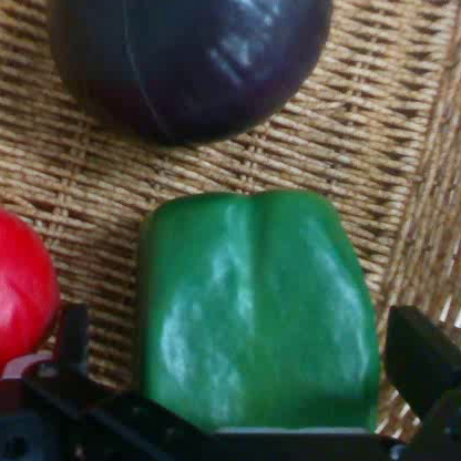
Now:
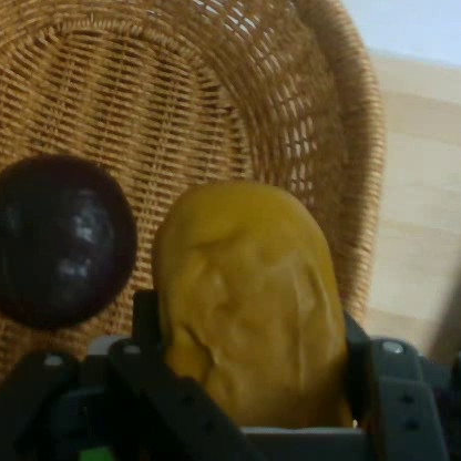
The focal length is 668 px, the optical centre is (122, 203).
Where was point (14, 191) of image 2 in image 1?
out of view
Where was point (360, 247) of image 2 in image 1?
out of view
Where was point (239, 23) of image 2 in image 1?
out of view
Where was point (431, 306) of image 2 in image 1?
out of view
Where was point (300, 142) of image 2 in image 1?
out of view
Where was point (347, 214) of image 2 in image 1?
out of view
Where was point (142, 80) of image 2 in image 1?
out of view
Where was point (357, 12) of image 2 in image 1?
out of view
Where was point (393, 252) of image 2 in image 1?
out of view
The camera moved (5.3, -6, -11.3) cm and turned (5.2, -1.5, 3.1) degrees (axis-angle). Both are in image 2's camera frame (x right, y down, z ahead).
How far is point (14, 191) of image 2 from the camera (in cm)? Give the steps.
In image 1: out of view, so can't triangulate
Estimated depth ≈ 29.1 cm
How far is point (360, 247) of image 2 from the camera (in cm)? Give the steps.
In image 1: out of view, so can't triangulate
Estimated depth ≈ 28.4 cm
